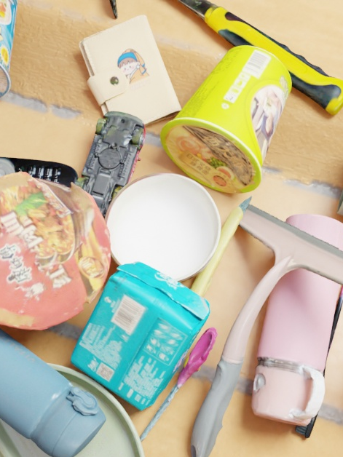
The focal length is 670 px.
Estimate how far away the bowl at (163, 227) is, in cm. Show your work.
Edges: (106, 225), (221, 225)
True size across the line of sight: about 11.5 cm
Size in the image = 221 - 106 = 115 px
Depth = focal length * true size / size in the image = 670 * 11.5 / 115 = 67.0 cm
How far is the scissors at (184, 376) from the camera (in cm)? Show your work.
Edges: (211, 327), (143, 440)
True size across the line of sight: about 12.6 cm
Size in the image = sqrt((211 - 143)^2 + (440 - 327)^2) = 132 px
Depth = focal length * true size / size in the image = 670 * 12.6 / 132 = 64.0 cm
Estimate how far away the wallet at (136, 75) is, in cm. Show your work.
Edges: (110, 26), (147, 124)
True size across the line of sight: about 11.4 cm
Size in the image = sqrt((147 - 110)^2 + (124 - 26)^2) = 105 px
Depth = focal length * true size / size in the image = 670 * 11.4 / 105 = 72.7 cm
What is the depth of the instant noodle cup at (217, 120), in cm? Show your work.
Edges: (283, 64), (188, 176)
True size across the line of sight: about 15.3 cm
Size in the image = sqrt((283 - 188)^2 + (176 - 64)^2) = 147 px
Depth = focal length * true size / size in the image = 670 * 15.3 / 147 = 69.7 cm
